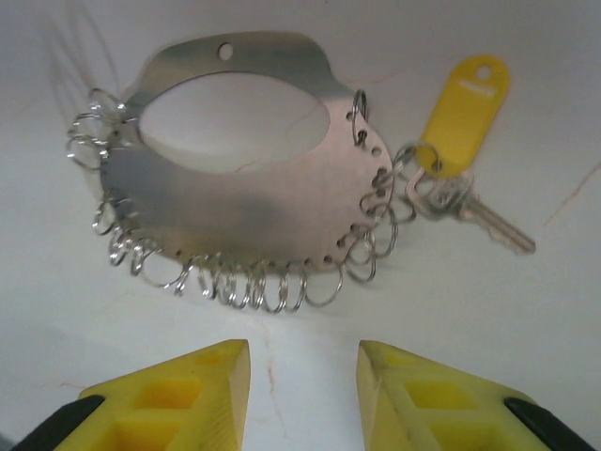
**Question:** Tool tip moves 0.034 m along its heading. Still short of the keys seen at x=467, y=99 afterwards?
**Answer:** Yes

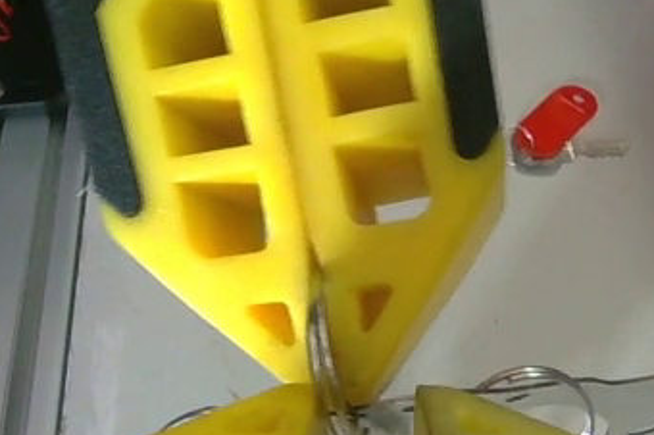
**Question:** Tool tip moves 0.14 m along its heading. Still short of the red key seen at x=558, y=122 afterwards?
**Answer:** Yes

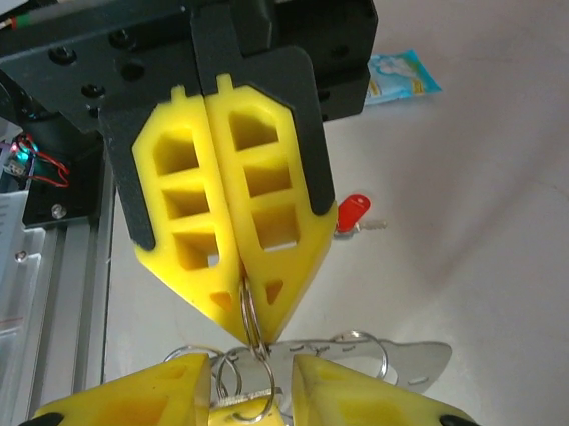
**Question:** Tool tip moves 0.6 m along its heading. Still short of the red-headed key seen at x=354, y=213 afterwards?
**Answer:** No

